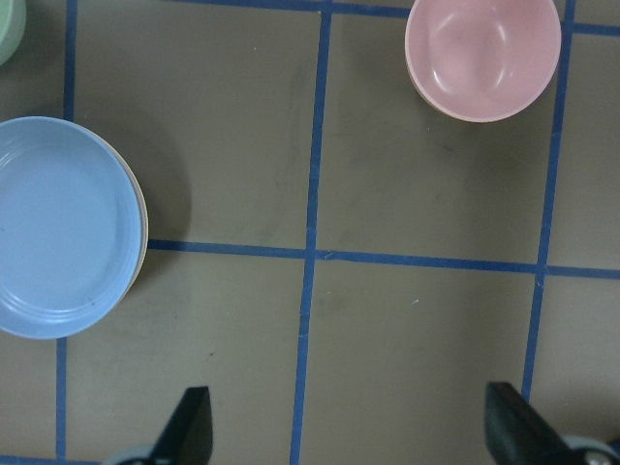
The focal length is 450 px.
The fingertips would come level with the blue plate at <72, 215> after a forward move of 283 millimeters.
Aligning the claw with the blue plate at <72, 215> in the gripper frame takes 247 millimeters left and 49 millimeters up.
